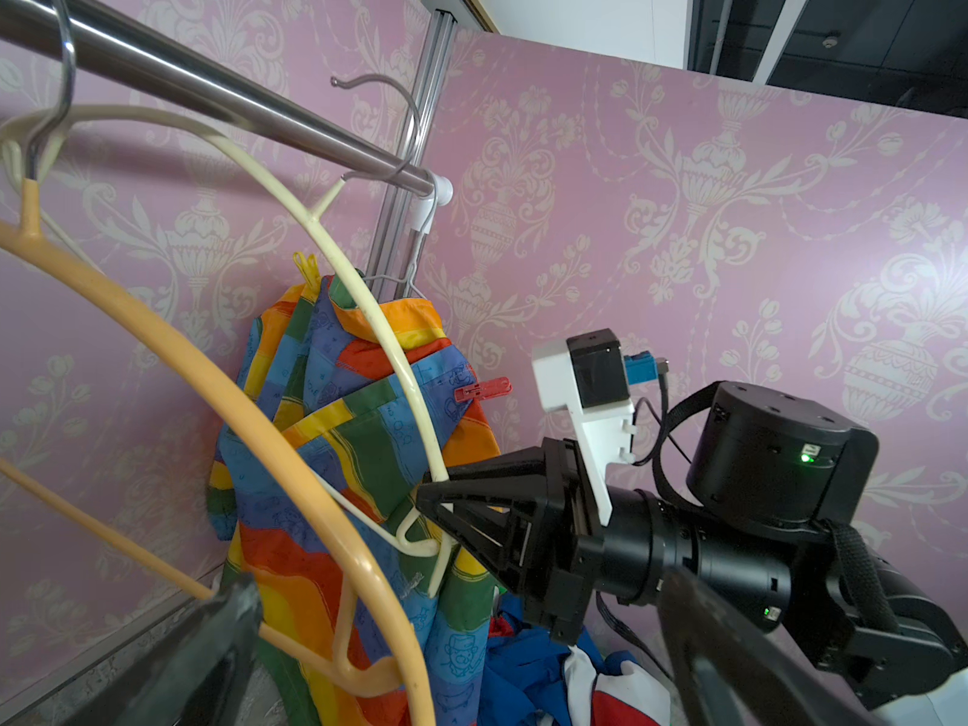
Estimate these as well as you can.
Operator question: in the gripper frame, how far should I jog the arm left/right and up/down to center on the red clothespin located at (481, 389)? Right by 1.9 centimetres, down by 11.4 centimetres.
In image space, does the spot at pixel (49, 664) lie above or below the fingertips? Below.
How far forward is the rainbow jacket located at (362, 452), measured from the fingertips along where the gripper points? 27.8 centimetres.
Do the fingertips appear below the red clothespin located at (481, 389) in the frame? Yes.
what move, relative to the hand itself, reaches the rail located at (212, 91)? Left by 10.8 centimetres, up by 10.5 centimetres, forward by 14.5 centimetres.
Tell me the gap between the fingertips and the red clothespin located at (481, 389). 29.7 centimetres.
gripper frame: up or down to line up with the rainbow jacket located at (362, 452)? Down.
